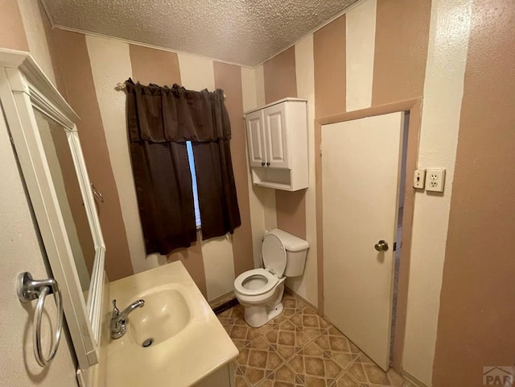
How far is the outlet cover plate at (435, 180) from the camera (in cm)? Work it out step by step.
Endpoints: (435, 168), (435, 192)
Physical size: about 12.1 cm
Size in pixels = 192 - 168 = 24 px
Focal length: about 220 px
Depth = focal length * physical size / size in pixels = 220 * 12.1 / 24 = 110.9 cm
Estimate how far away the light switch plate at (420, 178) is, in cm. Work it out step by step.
Endpoints: (420, 169), (418, 189)
Physical size: about 11.0 cm
Size in pixels = sqrt((420 - 418)^2 + (189 - 169)^2) = 20 px
Depth = focal length * physical size / size in pixels = 220 * 11.0 / 20 = 121.0 cm
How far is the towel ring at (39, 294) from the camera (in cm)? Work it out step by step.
Endpoints: (25, 271), (50, 363)
Physical size: about 18.2 cm
Size in pixels = sqrt((50 - 25)^2 + (363 - 271)^2) = 95 px
Depth = focal length * physical size / size in pixels = 220 * 18.2 / 95 = 42.1 cm
